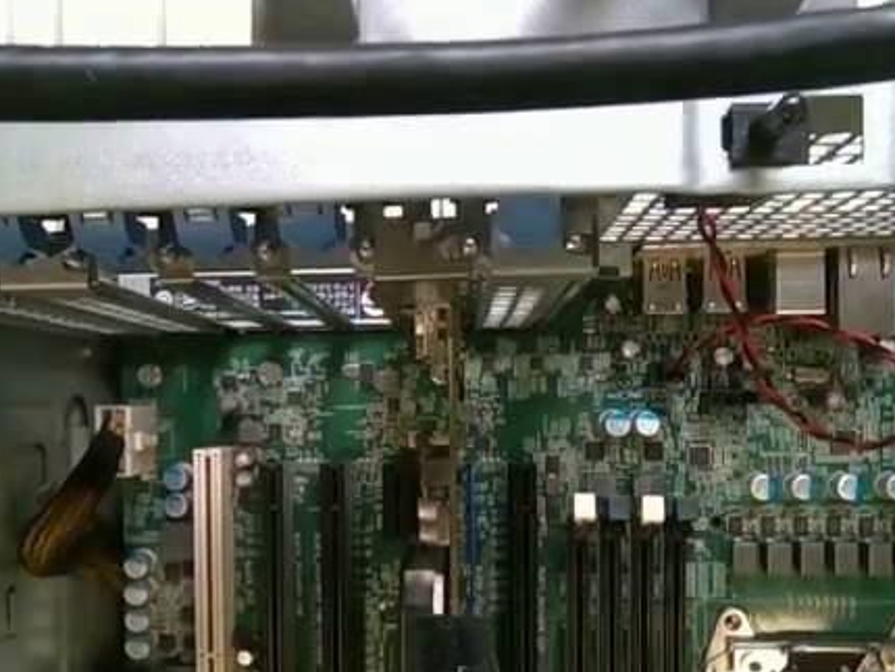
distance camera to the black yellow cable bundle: 21.6 cm
